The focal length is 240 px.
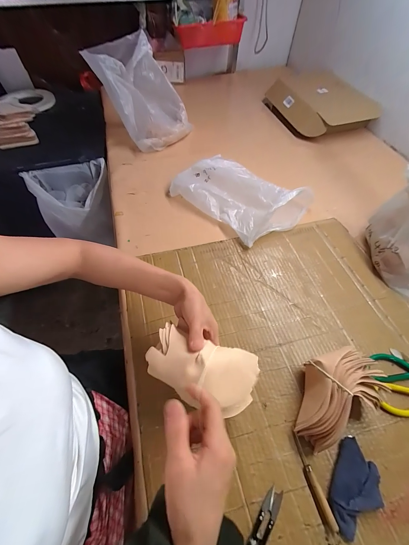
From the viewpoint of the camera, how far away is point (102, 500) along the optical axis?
327 mm

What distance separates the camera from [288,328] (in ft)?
1.614

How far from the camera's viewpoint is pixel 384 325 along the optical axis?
0.496m

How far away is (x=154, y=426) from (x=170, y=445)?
0.616ft

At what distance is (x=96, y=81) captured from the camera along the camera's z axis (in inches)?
46.23

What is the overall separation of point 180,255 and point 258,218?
22.1 centimetres

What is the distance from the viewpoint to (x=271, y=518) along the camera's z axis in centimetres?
33.3

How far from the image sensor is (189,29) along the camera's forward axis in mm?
966

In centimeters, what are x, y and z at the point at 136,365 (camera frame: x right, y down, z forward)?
(-12.8, 17.4, 44.3)

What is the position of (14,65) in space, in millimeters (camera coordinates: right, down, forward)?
(-873, -954, 1084)

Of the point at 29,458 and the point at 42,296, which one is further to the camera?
the point at 42,296

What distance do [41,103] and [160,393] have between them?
1367 millimetres

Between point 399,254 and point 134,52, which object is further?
point 134,52

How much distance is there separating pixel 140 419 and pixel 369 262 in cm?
61.9

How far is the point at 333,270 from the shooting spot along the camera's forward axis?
574 mm

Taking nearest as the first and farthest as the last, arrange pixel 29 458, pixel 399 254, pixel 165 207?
pixel 29 458, pixel 399 254, pixel 165 207

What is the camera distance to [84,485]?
288mm

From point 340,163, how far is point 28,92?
1.394m

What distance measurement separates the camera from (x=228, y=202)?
65.2cm

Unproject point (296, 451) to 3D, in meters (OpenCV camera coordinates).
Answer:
(0.147, 0.286, 0.378)

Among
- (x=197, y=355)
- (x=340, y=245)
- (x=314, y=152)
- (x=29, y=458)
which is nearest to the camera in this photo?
(x=29, y=458)

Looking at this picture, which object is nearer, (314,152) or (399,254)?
(399,254)

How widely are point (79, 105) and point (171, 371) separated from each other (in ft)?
4.105
